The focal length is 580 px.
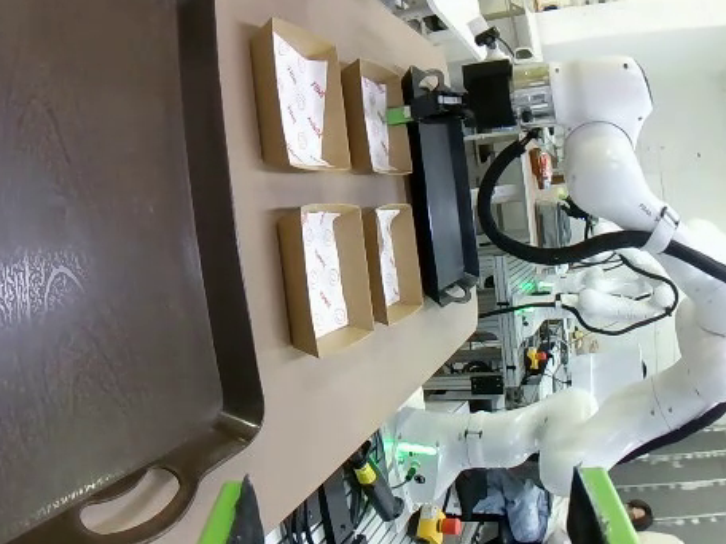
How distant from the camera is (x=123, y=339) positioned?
354 millimetres

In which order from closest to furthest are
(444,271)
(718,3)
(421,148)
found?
(421,148) < (444,271) < (718,3)

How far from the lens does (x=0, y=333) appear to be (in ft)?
0.887

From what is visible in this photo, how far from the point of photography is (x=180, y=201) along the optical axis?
0.417 m

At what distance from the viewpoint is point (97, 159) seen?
344 millimetres

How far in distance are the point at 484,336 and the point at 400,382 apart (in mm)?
1813

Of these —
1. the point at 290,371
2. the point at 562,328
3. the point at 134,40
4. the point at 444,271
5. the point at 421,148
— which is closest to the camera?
the point at 134,40

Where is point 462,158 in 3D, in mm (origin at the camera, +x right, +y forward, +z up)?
(194, 1115, 226)

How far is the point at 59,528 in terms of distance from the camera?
278 mm

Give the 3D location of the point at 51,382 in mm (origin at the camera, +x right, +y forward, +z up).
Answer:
(-182, 298, -62)

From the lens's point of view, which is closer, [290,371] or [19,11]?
[19,11]

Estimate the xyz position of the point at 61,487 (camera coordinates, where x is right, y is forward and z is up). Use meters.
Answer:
(-0.180, 0.291, -0.123)

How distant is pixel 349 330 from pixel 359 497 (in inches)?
16.43

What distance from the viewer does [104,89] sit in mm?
349

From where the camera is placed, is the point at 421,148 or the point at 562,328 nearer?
the point at 421,148

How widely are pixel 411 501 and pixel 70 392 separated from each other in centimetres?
88.8

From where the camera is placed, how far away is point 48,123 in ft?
1.012

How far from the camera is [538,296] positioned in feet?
8.555

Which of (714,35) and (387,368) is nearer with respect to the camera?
(387,368)

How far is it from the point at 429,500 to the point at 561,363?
1.734m

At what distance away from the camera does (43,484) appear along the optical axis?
28.0 centimetres

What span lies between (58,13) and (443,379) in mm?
2428

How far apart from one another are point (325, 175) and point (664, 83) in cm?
440.8
